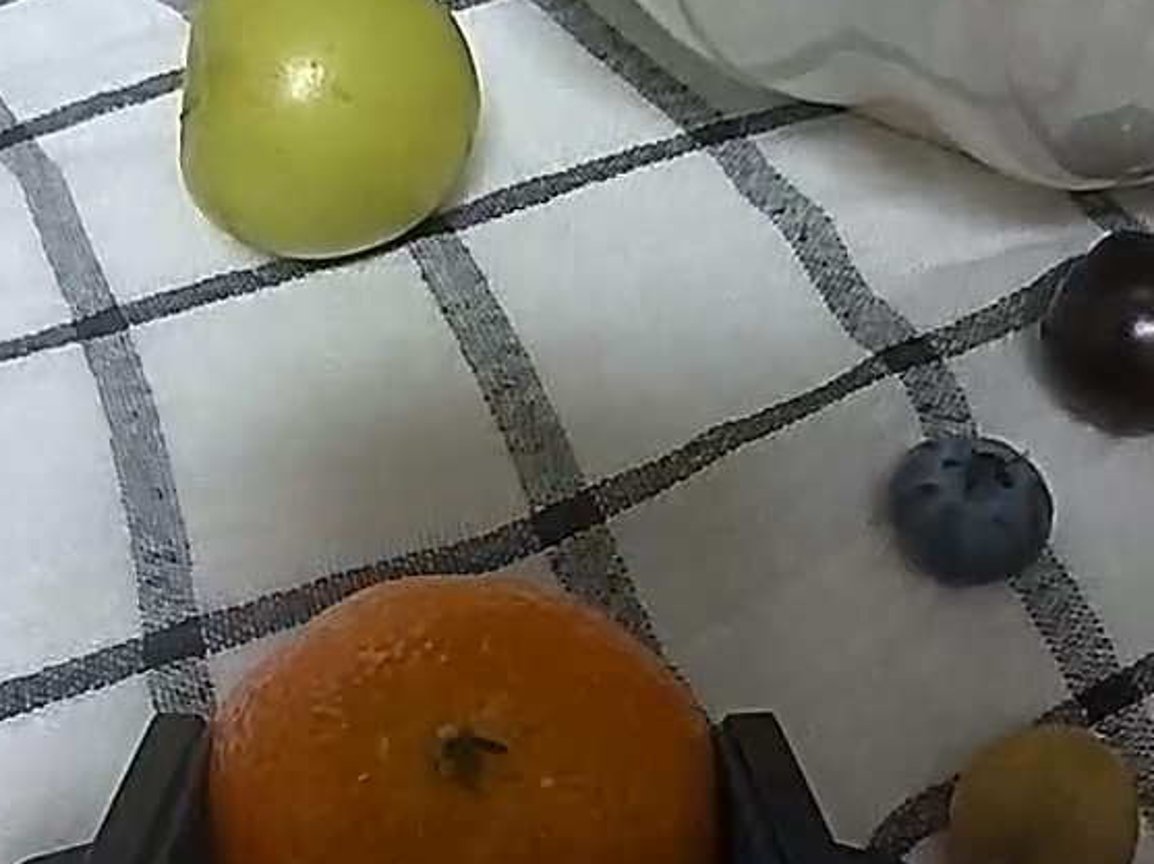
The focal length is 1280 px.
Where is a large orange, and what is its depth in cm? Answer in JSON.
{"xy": [456, 786], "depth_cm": 9.6}
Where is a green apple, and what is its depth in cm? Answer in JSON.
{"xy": [330, 83], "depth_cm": 17.7}
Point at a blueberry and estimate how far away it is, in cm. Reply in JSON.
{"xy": [964, 496], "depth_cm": 15.3}
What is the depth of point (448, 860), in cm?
9.3
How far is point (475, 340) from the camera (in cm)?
19.3
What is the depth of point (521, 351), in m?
0.191
